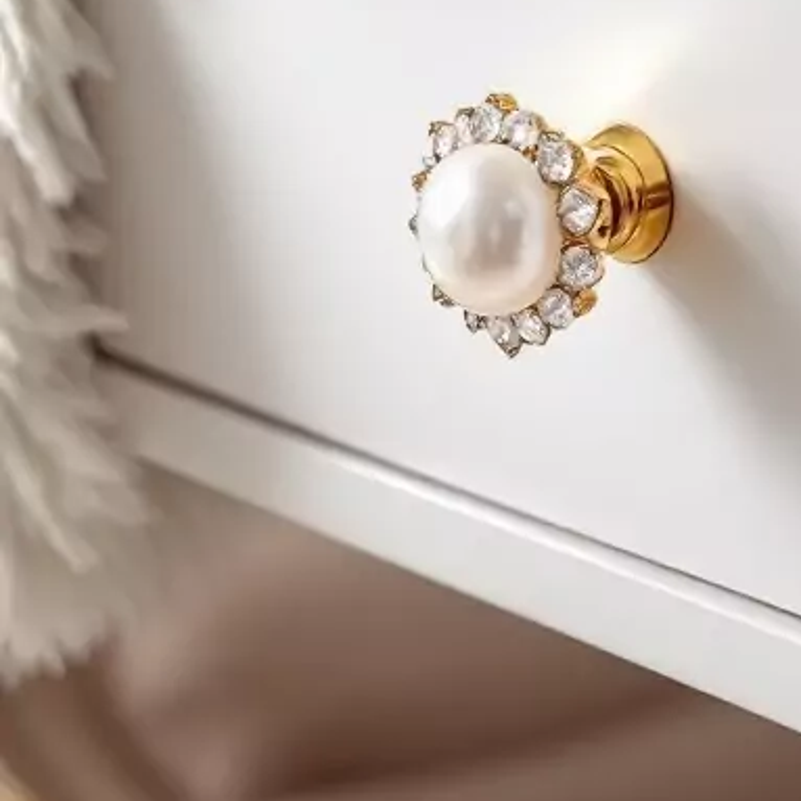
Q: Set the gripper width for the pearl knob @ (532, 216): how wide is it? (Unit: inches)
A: about 1.4 inches
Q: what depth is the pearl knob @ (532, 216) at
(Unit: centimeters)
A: about 51.9 centimeters
